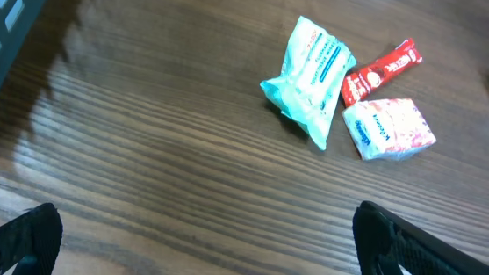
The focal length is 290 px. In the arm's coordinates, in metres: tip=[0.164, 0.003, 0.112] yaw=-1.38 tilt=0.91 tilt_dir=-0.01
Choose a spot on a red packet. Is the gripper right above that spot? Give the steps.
Red packet: pixel (361, 83)
Going straight down, the gripper lands at: (162, 233)
Error right in the image ≈ 0.201 m
Error up in the image ≈ 0.156 m
Image right, in the arm's axes = (cos(yaw), sin(yaw)) = (cos(-1.38), sin(-1.38)) = (0.190, -0.982)
Image up, in the arm's axes = (-sin(yaw), cos(yaw)) = (0.982, 0.190)
Move = error right × image right + error up × image up = 0.201 × (0.190, -0.982) + 0.156 × (0.982, 0.190) = (0.191, -0.168) m
Target = tip + move = (0.164, 0.003) + (0.191, -0.168) = (0.355, -0.165) m
Distance to move = √(0.191² + (-0.168)²) = 0.254 m
Lined up (within 0.02 m)? 0.254 ≥ 0.02, so no
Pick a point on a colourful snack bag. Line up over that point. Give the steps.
Colourful snack bag: pixel (392, 134)
Going straight down, the gripper lands at: (162, 233)
Error right in the image ≈ 0.203 m
Error up in the image ≈ 0.088 m
Image right, in the arm's axes = (cos(yaw), sin(yaw)) = (cos(-1.38), sin(-1.38)) = (0.190, -0.982)
Image up, in the arm's axes = (-sin(yaw), cos(yaw)) = (0.982, 0.190)
Move = error right × image right + error up × image up = 0.203 × (0.190, -0.982) + 0.088 × (0.982, 0.190) = (0.125, -0.183) m
Target = tip + move = (0.164, 0.003) + (0.125, -0.183) = (0.289, -0.180) m
Distance to move = √(0.125² + (-0.183)²) = 0.222 m
Lined up to begin with (within 0.02 m)? 0.222 ≥ 0.02, so no
